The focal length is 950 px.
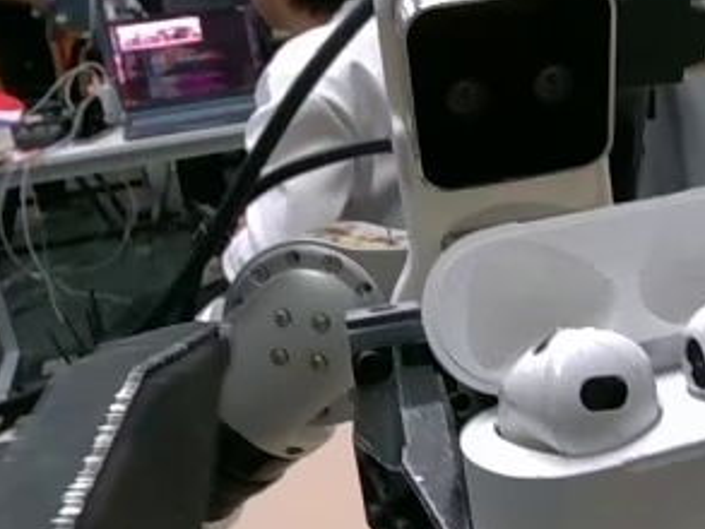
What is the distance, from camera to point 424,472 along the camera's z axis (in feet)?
0.46

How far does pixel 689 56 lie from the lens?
0.20 metres

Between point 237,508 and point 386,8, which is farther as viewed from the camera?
point 237,508

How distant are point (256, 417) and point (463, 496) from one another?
157mm

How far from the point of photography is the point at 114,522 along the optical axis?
0.07 meters

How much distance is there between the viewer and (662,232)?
0.14 m

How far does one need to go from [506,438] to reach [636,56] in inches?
4.19

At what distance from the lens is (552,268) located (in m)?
0.14

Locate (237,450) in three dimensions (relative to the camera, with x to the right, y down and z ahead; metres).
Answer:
(-0.035, 0.057, 0.293)

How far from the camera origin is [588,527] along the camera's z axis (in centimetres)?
10.8

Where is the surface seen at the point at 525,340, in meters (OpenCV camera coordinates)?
(0.025, 0.011, 0.134)

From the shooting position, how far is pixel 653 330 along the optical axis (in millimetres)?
129

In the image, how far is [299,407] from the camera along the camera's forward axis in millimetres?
280

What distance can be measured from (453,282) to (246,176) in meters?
0.13

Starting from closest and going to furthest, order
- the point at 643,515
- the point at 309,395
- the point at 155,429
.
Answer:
the point at 155,429 < the point at 643,515 < the point at 309,395

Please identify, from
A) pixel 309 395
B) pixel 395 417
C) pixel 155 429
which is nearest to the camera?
pixel 155 429

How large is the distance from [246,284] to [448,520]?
0.499 ft

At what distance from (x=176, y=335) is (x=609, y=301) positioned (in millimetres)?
65

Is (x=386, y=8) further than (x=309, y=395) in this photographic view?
No

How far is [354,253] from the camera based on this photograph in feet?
0.89

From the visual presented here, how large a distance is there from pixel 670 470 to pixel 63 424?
6.8 centimetres

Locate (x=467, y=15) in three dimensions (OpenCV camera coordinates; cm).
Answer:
(2.2, -4.6, 17.8)

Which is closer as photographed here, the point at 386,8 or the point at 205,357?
the point at 205,357
